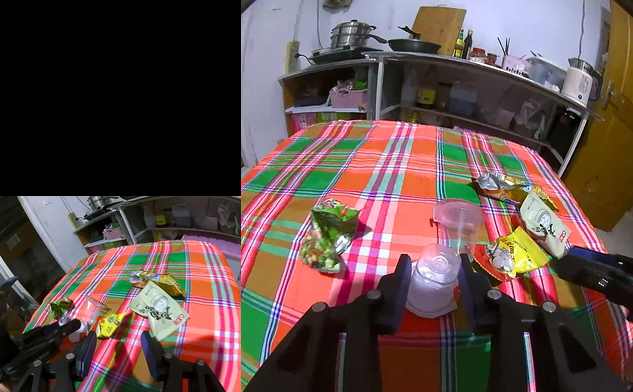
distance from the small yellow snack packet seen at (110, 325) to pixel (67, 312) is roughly 6.1 inches
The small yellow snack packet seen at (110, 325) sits 6.0 inches from the camera.
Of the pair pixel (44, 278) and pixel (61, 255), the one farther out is pixel (44, 278).
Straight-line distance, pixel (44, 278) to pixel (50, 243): 68.3 inches.
